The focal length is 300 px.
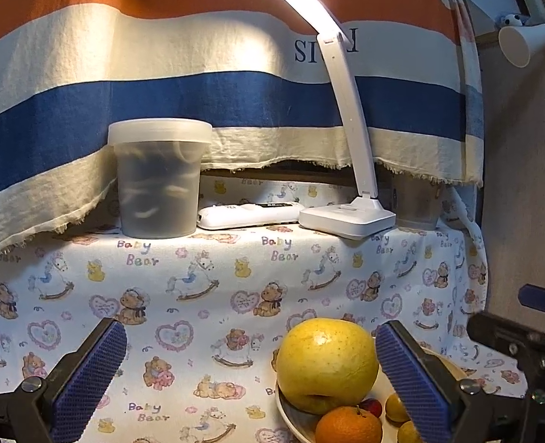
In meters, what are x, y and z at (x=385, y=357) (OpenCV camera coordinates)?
(0.044, 0.051, 0.099)

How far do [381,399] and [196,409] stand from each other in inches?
6.76

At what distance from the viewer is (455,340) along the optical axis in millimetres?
375

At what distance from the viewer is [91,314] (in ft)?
0.721

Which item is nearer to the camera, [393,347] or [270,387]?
[393,347]

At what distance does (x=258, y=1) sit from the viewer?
0.903ft

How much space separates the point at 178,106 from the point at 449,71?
33.4 cm

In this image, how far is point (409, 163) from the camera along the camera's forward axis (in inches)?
13.03

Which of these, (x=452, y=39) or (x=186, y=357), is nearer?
(x=186, y=357)

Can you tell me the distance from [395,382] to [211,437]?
176 mm

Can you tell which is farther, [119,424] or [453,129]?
[453,129]

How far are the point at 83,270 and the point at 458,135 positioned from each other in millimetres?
429

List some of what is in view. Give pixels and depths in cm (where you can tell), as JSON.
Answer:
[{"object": "plate", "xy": [299, 425]}, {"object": "bear-print tablecloth", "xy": [174, 299], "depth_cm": 24.6}]

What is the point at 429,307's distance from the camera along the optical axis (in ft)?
1.158

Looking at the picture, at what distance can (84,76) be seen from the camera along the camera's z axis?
0.187m

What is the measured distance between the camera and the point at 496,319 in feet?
0.408

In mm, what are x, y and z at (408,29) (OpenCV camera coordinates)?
(170, -234, 279)

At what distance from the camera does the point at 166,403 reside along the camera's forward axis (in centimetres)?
22.0
